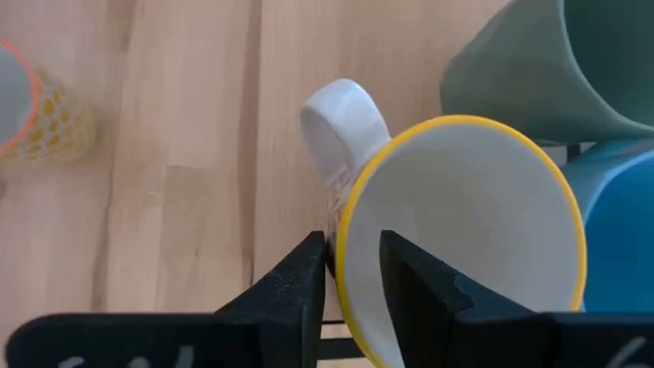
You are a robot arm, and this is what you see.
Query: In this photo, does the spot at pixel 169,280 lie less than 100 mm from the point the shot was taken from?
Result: No
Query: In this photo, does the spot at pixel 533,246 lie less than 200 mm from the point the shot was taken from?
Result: Yes
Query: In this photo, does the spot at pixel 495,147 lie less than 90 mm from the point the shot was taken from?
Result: No
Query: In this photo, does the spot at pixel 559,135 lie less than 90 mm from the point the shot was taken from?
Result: No
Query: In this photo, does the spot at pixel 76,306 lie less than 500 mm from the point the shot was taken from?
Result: Yes
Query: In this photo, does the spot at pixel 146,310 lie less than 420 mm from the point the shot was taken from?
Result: Yes
